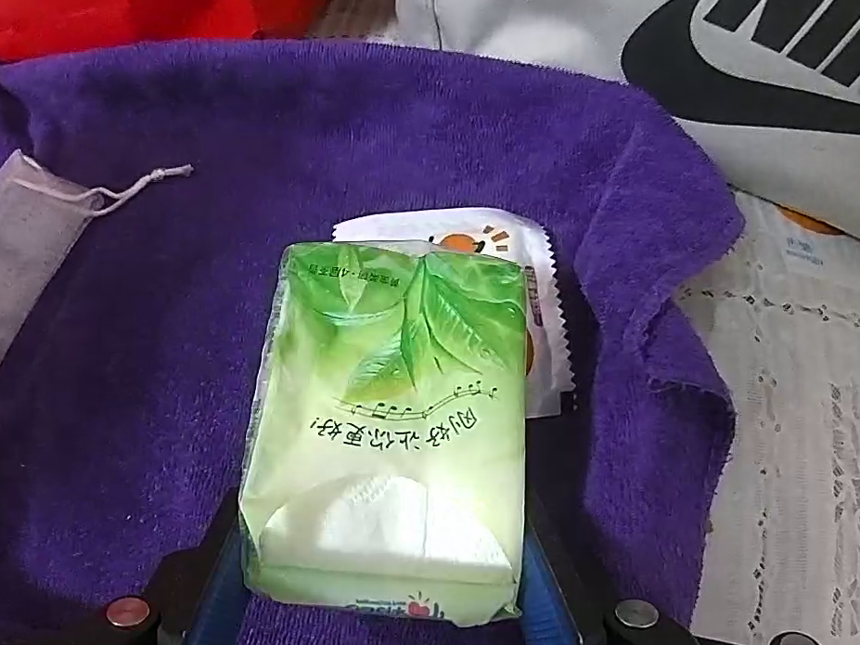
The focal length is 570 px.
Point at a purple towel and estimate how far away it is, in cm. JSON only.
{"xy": [371, 172], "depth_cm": 17.8}
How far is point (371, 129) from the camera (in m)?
0.177
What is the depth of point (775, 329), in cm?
14.7
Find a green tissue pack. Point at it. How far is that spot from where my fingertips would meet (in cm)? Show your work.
Where the fingertips would meet: at (386, 514), depth ≈ 12.9 cm
Green tissue pack: at (390, 422), depth ≈ 10.8 cm
Ahead = object depth − fingertip depth = 10.8 − 12.9 = -2.1 cm
Right of the fingertips ≈ 0.0 cm
Down from the fingertips ≈ -2.4 cm
Total distance = √(ahead² + right² + down²) = √((-2.1)² + 0.0² + (-2.4)²) = 3.2 cm
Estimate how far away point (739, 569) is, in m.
0.121
